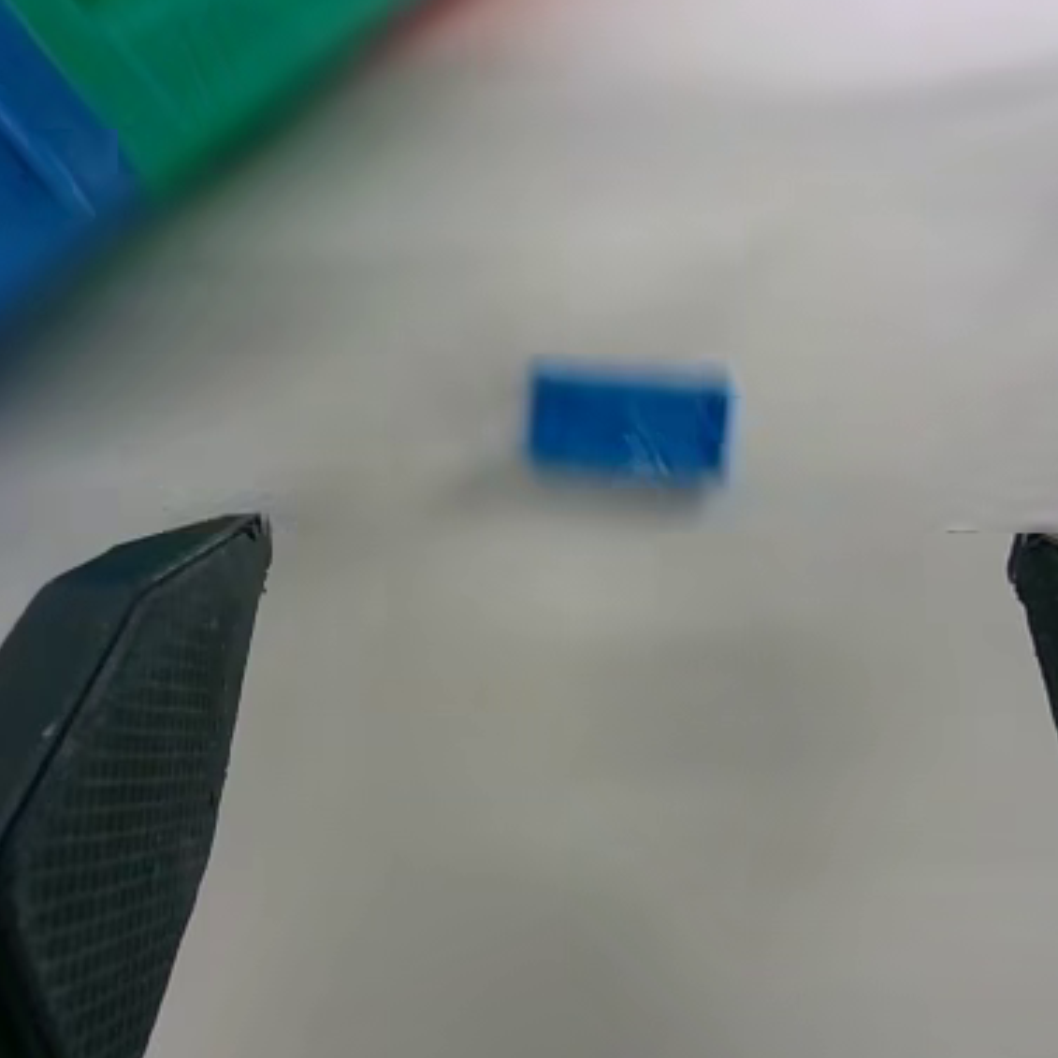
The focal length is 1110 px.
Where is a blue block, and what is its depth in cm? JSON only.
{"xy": [630, 425], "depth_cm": 18.2}
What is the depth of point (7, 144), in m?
0.174
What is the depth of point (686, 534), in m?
0.177
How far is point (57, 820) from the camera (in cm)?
6.1
